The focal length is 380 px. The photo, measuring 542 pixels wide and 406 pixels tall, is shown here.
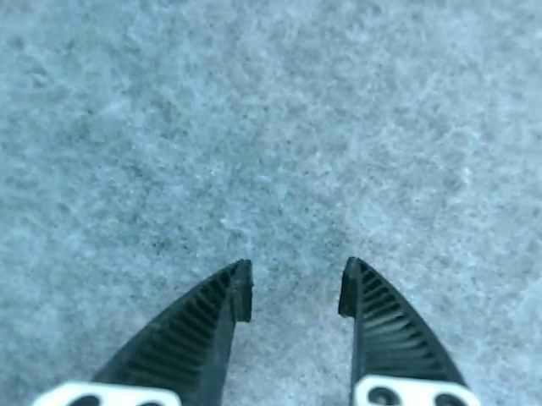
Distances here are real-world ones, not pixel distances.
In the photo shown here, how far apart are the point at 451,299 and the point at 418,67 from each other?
8.0cm

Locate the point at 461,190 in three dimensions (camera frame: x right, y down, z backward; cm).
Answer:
(6.2, -0.4, -13.0)

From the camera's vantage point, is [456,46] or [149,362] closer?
[149,362]

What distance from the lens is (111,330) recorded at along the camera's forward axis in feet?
0.410

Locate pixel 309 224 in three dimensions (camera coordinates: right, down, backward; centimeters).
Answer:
(1.0, 0.7, -12.8)

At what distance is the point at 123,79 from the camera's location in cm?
12.1

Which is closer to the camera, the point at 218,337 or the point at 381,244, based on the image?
the point at 218,337

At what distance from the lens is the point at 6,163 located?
0.121 metres

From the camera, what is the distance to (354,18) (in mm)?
125

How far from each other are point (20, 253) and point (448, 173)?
0.467ft

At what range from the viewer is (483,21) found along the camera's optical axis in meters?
0.129

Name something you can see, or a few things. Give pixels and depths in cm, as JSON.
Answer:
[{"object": "grey counter", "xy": [255, 127], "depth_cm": 12.4}]

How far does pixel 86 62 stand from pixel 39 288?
2.90 inches

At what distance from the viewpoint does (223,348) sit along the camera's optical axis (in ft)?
0.322

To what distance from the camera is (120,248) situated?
0.124 meters

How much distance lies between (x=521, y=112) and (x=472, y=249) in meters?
0.050

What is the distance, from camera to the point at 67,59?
0.395ft
